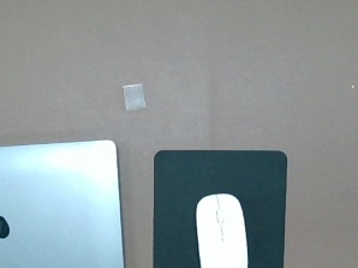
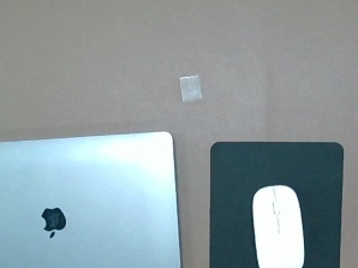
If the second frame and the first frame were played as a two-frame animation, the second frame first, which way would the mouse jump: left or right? left
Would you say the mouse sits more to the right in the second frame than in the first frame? yes
